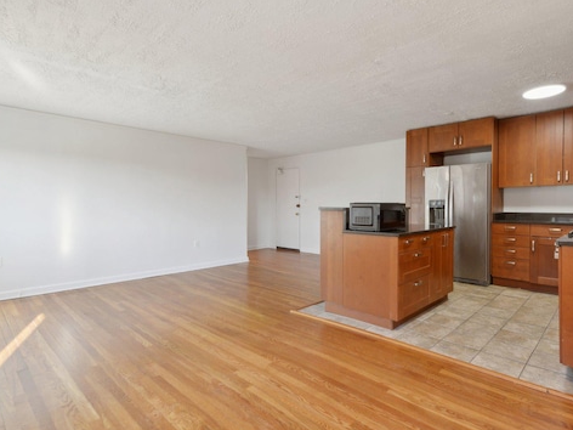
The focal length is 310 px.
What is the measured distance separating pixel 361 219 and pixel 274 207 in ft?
17.7

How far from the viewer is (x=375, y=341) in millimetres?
2556

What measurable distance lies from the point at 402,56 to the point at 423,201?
2.88 m

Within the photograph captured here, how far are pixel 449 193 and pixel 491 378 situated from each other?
3006 mm

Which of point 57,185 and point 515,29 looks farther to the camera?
point 57,185

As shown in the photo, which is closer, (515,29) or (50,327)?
(515,29)

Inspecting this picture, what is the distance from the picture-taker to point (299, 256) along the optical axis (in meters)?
6.90

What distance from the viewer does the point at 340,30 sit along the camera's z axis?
2126 millimetres

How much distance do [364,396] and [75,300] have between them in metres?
3.75

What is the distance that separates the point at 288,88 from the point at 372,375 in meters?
2.74

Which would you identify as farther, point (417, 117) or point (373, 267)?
point (417, 117)

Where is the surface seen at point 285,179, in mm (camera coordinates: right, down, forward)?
(31, -918, 8045)

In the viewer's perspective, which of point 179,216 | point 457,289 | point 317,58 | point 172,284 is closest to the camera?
point 317,58

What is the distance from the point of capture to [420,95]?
11.0 feet

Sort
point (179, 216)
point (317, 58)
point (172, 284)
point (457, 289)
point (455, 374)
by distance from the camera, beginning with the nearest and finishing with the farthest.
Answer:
point (455, 374)
point (317, 58)
point (457, 289)
point (172, 284)
point (179, 216)

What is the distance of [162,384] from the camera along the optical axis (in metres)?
2.10

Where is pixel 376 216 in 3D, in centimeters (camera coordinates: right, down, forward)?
(87, 2, 288)

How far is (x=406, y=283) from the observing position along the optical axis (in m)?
2.78

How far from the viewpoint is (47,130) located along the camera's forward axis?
4483mm

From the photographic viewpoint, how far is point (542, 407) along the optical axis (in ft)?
5.30

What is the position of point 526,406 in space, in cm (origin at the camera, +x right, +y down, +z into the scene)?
(136, 108, 164)

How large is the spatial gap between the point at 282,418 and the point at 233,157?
5314mm

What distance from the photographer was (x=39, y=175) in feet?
14.6
